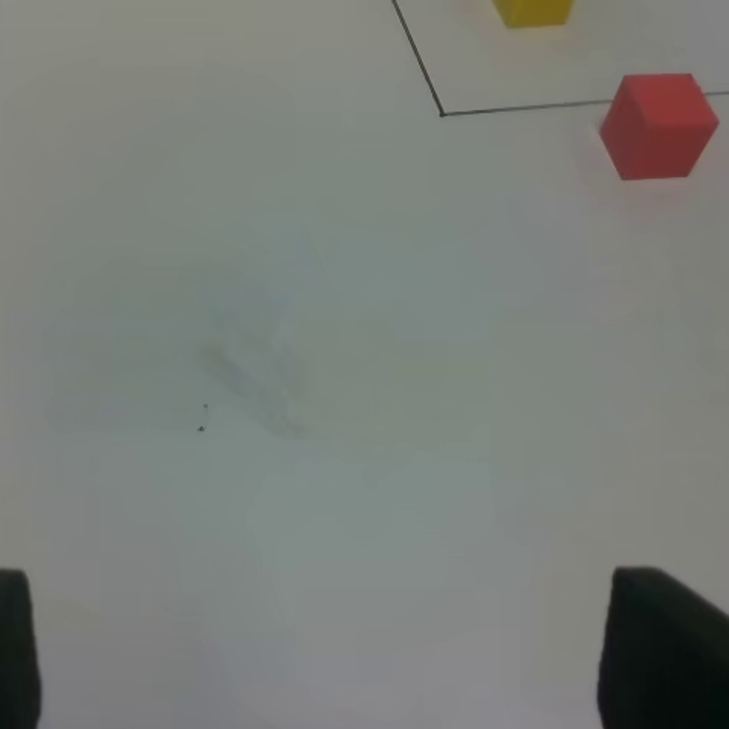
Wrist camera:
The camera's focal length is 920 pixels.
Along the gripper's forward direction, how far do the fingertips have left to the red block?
roughly 38.5 centimetres
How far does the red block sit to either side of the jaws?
right by 18.1 centimetres
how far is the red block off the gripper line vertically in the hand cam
up by 0.4 centimetres
